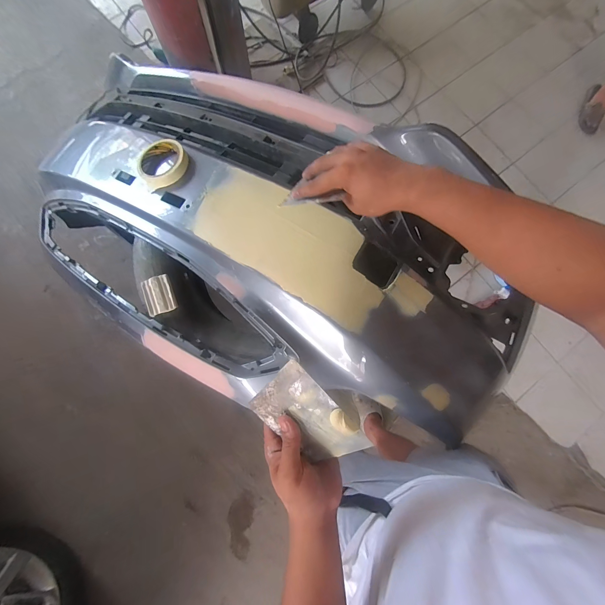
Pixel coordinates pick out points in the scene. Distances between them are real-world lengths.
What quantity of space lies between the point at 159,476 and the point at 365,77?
250.2 centimetres

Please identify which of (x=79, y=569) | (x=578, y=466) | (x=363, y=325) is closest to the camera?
(x=363, y=325)

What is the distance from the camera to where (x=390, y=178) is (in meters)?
0.318

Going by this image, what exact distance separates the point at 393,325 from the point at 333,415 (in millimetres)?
245

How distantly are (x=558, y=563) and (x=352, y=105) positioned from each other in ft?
6.565

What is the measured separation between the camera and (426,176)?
0.314 metres

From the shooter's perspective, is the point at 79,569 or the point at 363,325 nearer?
the point at 363,325

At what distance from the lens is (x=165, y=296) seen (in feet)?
1.707

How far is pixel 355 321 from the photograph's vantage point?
0.445 meters

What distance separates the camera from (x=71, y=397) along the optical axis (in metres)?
1.342

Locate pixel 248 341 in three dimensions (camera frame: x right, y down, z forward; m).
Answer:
(-0.104, 0.074, 0.532)

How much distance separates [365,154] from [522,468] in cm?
169.1

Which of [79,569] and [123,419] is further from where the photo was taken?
[123,419]

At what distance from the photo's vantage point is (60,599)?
42.81 inches

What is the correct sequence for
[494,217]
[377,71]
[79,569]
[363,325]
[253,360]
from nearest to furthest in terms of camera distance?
[494,217] → [363,325] → [253,360] → [79,569] → [377,71]

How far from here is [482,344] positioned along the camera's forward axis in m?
0.522

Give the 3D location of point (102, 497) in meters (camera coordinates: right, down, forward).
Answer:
(-0.934, 0.911, 1.298)

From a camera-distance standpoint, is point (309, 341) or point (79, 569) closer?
point (309, 341)

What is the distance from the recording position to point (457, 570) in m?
0.259

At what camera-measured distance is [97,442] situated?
1.353m

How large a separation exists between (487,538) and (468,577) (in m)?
0.049

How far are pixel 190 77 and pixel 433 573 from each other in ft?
3.150

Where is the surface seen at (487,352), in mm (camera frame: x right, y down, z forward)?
(351, 96, 529)
